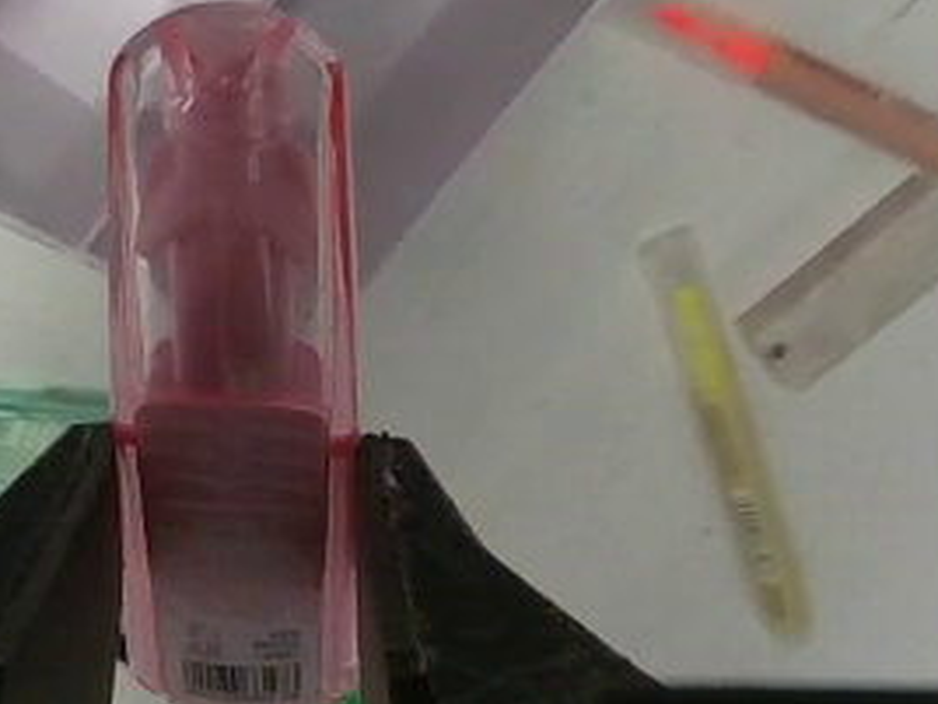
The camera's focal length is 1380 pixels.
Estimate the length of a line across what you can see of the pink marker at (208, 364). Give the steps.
Actual size ≈ 2.5 cm
Endpoints: (113, 366), (354, 362)
Size in pixels = √((354 − 113)² + (366 − 362)²) = 241 px
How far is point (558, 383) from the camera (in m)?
0.327
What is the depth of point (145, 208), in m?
0.131
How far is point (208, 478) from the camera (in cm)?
13.8
